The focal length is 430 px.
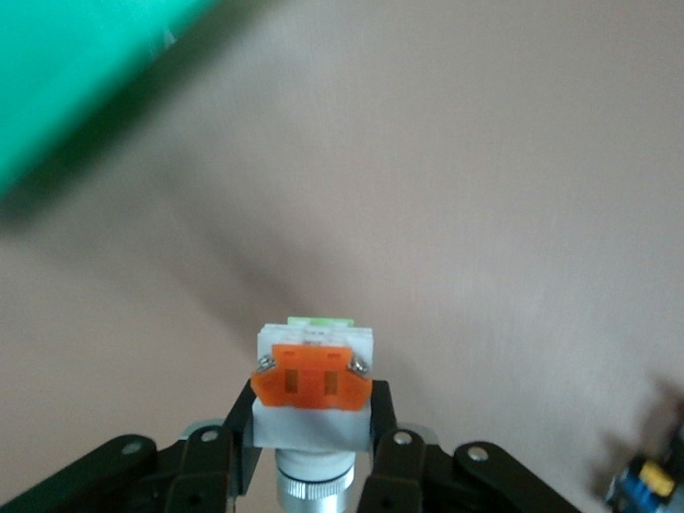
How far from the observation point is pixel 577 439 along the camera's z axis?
8.82 inches

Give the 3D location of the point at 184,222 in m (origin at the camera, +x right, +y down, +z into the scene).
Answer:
(-0.079, -0.017, 0.214)

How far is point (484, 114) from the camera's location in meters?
0.202

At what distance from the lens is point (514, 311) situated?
21.5 centimetres

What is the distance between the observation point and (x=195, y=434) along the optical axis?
11.9 cm

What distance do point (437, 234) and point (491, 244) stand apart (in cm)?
2.8

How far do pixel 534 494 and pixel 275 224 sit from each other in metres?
0.158

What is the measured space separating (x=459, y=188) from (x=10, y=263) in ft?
0.763

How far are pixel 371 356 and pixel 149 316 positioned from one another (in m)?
0.141

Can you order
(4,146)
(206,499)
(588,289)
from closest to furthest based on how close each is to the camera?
1. (206,499)
2. (4,146)
3. (588,289)

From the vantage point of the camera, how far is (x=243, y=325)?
0.723ft

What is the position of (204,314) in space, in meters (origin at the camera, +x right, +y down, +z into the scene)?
(-0.072, 0.030, 0.220)

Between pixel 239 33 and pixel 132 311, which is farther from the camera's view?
pixel 132 311

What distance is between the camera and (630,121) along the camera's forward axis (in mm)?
201

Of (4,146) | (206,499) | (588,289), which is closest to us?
(206,499)

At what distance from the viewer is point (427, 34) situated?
0.649 feet

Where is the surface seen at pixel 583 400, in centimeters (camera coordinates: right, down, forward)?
(12.8, 7.6, 22.1)

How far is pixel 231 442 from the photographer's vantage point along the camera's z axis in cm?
11.5

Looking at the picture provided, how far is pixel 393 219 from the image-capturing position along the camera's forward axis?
0.211 meters

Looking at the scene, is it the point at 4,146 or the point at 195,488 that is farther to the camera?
the point at 4,146

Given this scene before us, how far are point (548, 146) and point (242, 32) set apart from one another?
15.6 centimetres

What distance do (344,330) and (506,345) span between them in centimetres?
11.8

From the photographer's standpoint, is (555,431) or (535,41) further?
(555,431)
